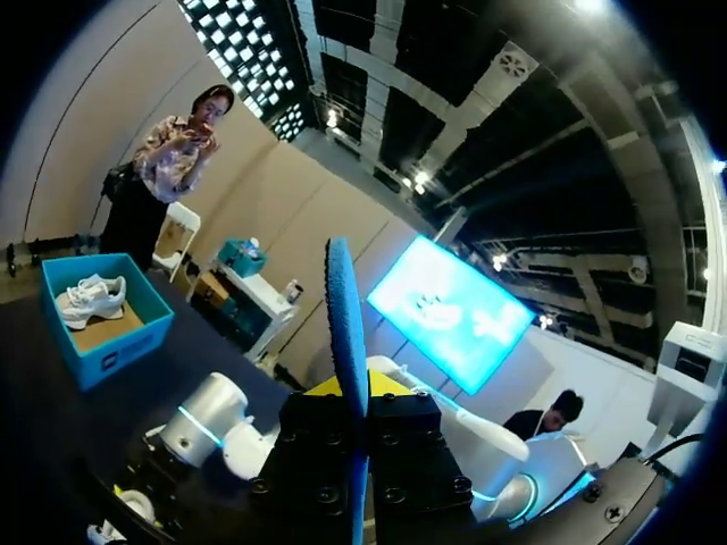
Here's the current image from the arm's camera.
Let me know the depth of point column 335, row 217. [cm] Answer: approx. 218.8 centimeters
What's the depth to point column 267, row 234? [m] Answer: approx. 2.246 meters
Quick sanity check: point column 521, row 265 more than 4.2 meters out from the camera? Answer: yes
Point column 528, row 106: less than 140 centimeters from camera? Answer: no
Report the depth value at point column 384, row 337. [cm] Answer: approx. 201.5 centimeters
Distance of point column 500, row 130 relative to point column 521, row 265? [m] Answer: approx. 4.467 meters
